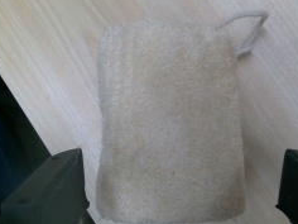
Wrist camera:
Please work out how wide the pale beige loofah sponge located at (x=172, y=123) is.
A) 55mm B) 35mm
A
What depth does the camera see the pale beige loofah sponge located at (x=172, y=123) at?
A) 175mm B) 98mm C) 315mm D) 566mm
B
